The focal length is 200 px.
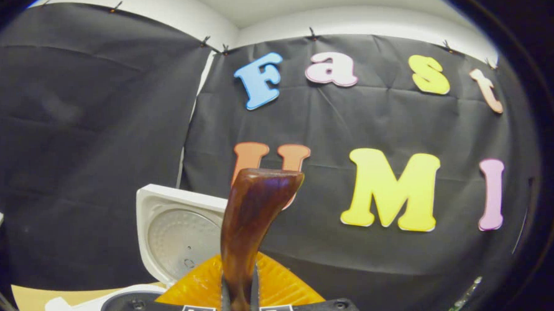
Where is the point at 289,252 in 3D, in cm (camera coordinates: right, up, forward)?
(5.8, -38.3, 62.3)

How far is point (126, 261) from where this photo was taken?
0.674 meters

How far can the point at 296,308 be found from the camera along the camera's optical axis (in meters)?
0.062

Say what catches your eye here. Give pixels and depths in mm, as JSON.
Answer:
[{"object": "dark wooden spoon", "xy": [247, 226], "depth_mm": 85}]

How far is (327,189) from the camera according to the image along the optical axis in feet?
2.226

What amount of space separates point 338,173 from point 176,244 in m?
0.575

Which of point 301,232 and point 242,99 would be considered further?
point 242,99

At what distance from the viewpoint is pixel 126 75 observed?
747 mm

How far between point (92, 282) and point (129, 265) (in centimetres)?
27.1

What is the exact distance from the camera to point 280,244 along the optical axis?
25.00 inches

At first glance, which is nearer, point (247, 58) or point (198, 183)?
point (198, 183)

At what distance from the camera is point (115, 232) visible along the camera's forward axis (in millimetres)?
667

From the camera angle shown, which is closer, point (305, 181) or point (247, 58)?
point (305, 181)

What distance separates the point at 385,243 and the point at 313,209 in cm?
31.2

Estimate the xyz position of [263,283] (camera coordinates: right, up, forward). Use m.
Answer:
(-0.004, -0.081, 0.090)

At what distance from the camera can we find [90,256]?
19.81 inches

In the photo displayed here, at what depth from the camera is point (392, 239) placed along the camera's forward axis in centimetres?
54.9

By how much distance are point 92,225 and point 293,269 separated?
928 millimetres
